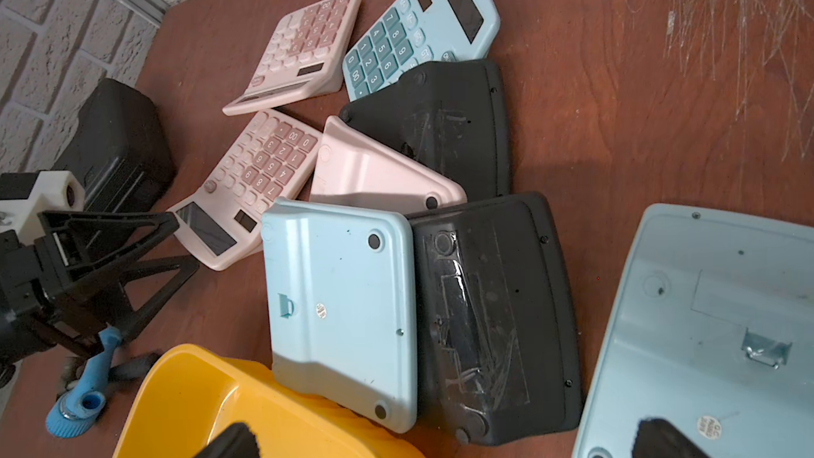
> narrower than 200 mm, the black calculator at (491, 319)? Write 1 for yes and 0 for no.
1
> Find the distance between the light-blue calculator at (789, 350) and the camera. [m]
0.16 m
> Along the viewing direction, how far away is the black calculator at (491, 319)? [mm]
198 mm
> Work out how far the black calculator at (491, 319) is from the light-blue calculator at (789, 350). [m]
0.13 m
